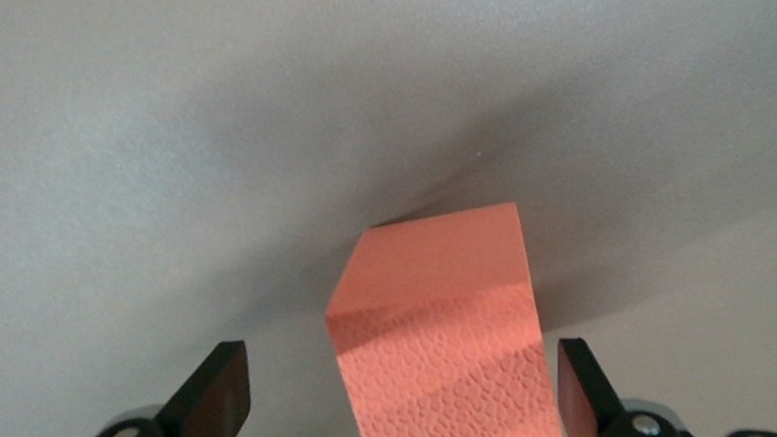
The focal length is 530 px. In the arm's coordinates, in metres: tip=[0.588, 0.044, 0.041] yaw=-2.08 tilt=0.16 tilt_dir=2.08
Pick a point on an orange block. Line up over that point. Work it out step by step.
Orange block: pixel (433, 326)
Spot straight below the gripper: (404, 346)
Gap right in the picture ~ 0.010 m
Gap up in the picture ~ 0.016 m
Picture right, in the arm's axes = (cos(yaw), sin(yaw)) = (cos(-2.08), sin(-2.08)) = (-0.487, -0.873)
Picture up, in the arm's axes = (-sin(yaw), cos(yaw)) = (0.873, -0.487)
Move = gap right * picture right + gap up * picture up = 0.010 * (-0.487, -0.873) + 0.016 * (0.873, -0.487) = (0.009, -0.017) m
Goal = tip + move = (0.588, 0.044) + (0.009, -0.017) = (0.597, 0.027) m
Distance to move = sqrt(0.009**2 + (-0.017)**2) = 0.019 m
Lined up to begin with (within 0.02 m)? 0.019 < 0.02, so yes
